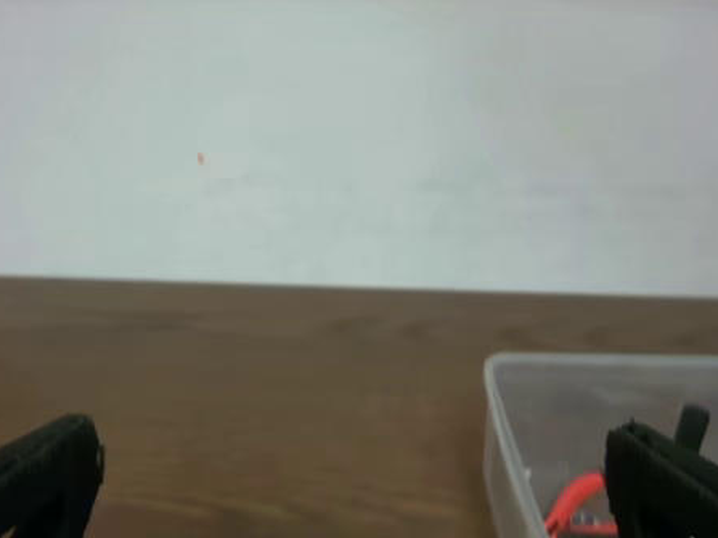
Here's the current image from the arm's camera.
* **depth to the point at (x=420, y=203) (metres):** 0.64
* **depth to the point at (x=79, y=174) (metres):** 0.64
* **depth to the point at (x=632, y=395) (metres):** 0.40
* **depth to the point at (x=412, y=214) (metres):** 0.64
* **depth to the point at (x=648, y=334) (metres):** 0.60
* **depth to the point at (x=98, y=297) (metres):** 0.65
